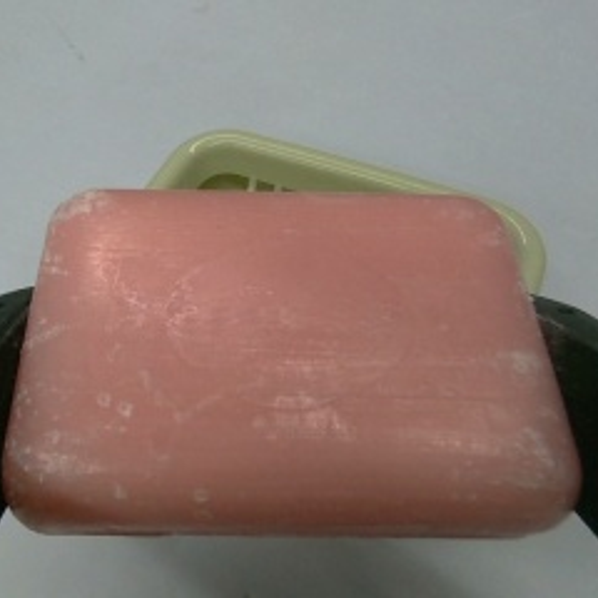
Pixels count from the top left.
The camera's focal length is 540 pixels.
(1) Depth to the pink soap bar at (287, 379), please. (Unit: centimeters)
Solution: 6.9 centimeters.
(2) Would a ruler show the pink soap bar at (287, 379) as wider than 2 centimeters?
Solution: Yep.
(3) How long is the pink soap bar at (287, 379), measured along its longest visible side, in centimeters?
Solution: 7.1 centimeters.
